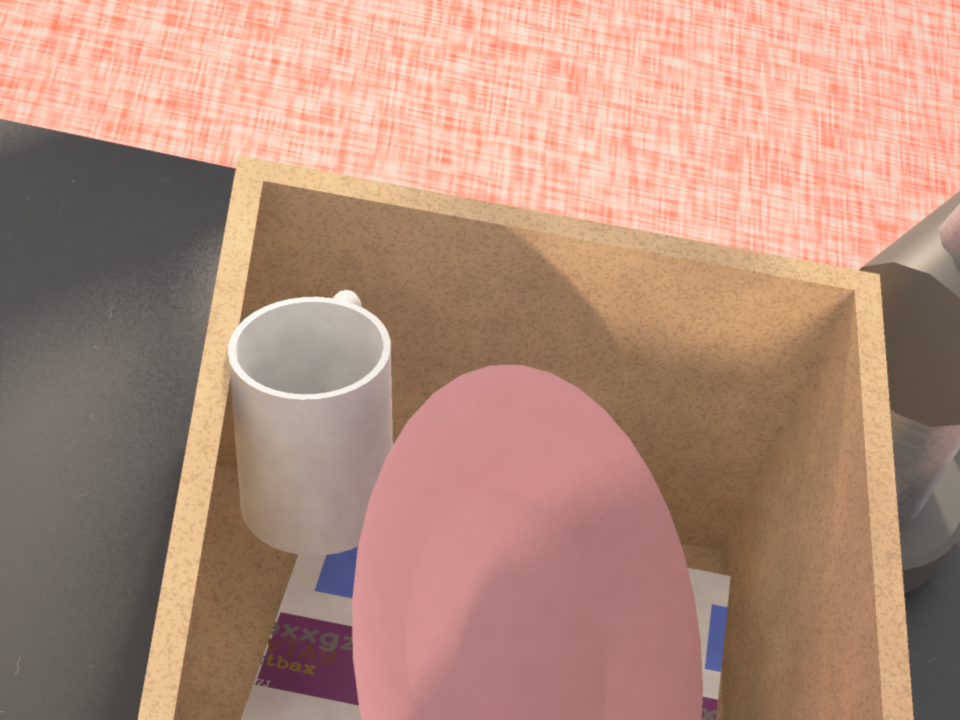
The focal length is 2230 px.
Q1. Is the camera more than 80 centimetres away from the spot at pixel column 727, row 253? Yes or no?
A1. Yes.

Q2. Let me know the depth of the mug near column 310, row 437. Use cm.
A2. 91.5 centimetres.

Q3. How far is it from the mug near column 310, row 437 over to the spot at pixel column 777, row 488 in cm?
A3. 28.5 centimetres.

Q4. How far does the camera sit from the spot at pixel column 882, row 304 in cm?
A4. 106.3 centimetres.

Q5. From the camera, how far is the spot at pixel column 507, row 337 in cm?
A5. 106.6 centimetres.

Q6. How far back from the lens is the spot at pixel column 777, row 488 in cm?
A6. 109.8 centimetres.

Q7. Is the spot at pixel column 670, row 370 nearer than 250 centimetres to the camera or not? Yes or no?
A7. Yes.

Q8. Depth of the spot at pixel column 945, row 524 from the viewer in cm?
A8. 119.2 centimetres.

